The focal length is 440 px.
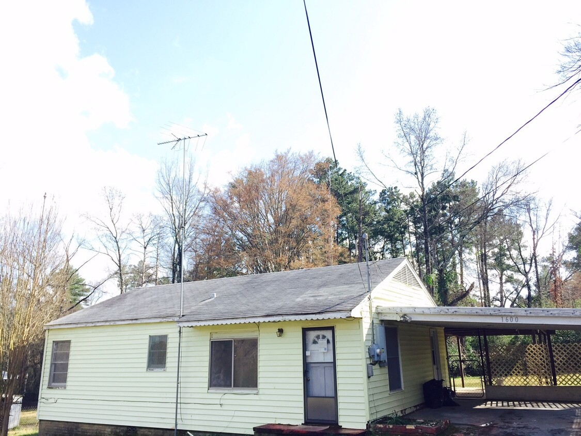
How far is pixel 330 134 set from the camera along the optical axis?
961cm

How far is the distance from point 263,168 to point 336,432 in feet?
76.8

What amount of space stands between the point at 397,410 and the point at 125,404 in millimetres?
7335

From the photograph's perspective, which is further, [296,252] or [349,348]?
[296,252]

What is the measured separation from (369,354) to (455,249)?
21.7m

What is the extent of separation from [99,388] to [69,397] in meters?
1.25

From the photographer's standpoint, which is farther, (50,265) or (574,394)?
(50,265)

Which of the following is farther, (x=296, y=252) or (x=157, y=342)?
(x=296, y=252)

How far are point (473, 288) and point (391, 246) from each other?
6.77m

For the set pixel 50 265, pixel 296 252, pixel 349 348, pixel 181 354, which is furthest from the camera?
pixel 296 252

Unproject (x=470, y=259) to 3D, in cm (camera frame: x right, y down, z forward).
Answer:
(1317, 300, 3234)

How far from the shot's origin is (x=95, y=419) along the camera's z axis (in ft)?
41.4

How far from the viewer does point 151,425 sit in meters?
11.7

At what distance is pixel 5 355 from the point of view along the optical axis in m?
14.6

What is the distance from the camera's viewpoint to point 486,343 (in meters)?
15.1

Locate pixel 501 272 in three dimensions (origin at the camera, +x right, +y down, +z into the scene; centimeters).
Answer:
(1586, 409, 3325)

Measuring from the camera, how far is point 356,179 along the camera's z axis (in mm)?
36125

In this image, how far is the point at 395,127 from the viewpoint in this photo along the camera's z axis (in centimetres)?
2853

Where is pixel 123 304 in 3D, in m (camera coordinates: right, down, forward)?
(-5.68, 2.93, 15.06)

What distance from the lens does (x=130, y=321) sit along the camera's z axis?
12.7 meters

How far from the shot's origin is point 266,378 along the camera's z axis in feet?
33.6

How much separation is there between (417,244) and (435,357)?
15.7 m

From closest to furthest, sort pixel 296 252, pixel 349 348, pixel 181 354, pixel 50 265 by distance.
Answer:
pixel 349 348 < pixel 181 354 < pixel 50 265 < pixel 296 252
